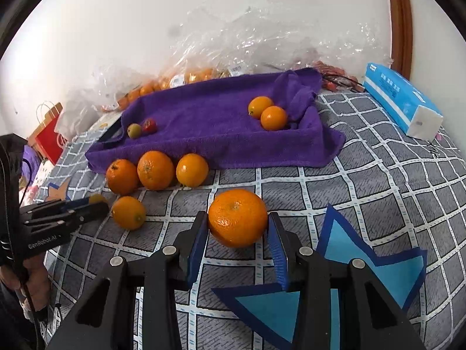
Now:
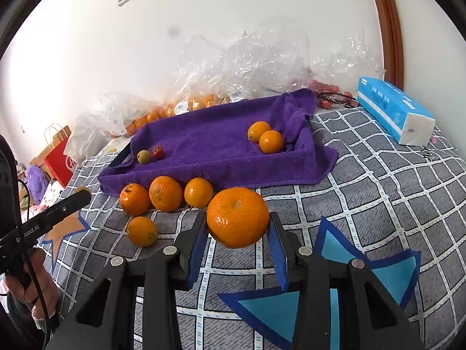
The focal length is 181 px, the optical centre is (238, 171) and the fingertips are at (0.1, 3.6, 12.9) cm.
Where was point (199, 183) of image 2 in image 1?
[193, 160]
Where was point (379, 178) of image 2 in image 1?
[388, 168]
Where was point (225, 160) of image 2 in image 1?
[223, 135]
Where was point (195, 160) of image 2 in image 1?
[190, 134]
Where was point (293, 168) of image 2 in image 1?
[298, 148]
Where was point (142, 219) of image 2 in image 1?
[130, 200]
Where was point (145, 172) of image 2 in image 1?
[135, 147]
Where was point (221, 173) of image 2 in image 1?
[218, 150]
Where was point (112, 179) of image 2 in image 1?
[100, 155]
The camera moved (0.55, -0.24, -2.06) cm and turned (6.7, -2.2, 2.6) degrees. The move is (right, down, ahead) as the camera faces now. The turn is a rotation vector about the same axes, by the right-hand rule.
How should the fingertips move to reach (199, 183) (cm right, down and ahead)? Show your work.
Same point in image 1: (193, 160)
Lens distortion: small
Without the rotation = (193, 160) rotated by (-6.7, 2.2, -2.6) degrees = (200, 183)
Disparity in x = 200 − 199 = 1 px, too small to triangulate
Depth by eye ≈ 19.1 cm
Right of the camera = (x − centre x) × depth / focal length = (199 − 238) × 19.1 / 181 = -4.1 cm
Down from the camera = (y − centre y) × depth / focal length = (183 − 171) × 19.1 / 181 = 1.3 cm
Offset = (right, down, depth) − fingertips = (-4.1, 1.3, 19.1) − (0.1, 3.6, 12.9) = (-4.2, -2.3, 6.2) cm
If I closed now, would that point be between the fingertips? no
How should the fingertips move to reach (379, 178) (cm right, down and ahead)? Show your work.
Same point in image 1: (388, 168)
Lens distortion: too large to triangulate
Depth by eye ≈ 15.8 cm
Right of the camera ≈ 15.9 cm
Down from the camera ≈ 0.9 cm
Offset = (right, down, depth) − fingertips = (15.9, 0.9, 15.8) − (0.1, 3.6, 12.9) = (15.8, -2.7, 2.9) cm
If I closed now, would that point be between the fingertips? no
